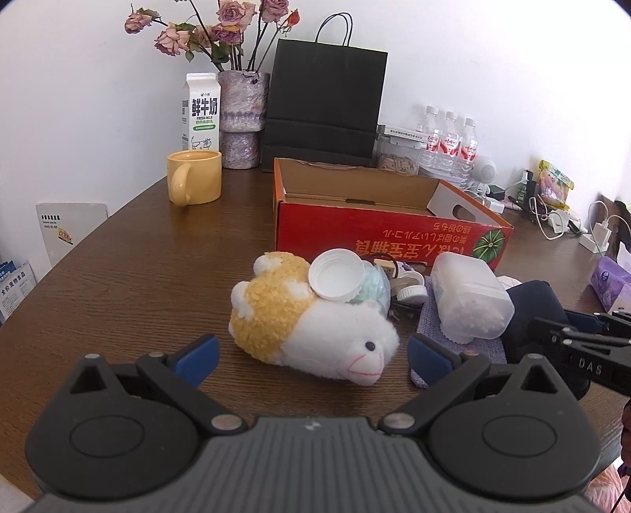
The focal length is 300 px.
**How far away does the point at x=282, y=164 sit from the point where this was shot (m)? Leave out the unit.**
0.481

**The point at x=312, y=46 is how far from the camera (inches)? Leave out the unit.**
20.7

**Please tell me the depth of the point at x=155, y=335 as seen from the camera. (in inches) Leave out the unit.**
8.3

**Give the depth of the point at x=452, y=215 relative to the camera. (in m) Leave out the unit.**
0.486

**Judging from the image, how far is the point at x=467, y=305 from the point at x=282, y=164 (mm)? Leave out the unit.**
379

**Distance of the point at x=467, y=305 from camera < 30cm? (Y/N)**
Y.

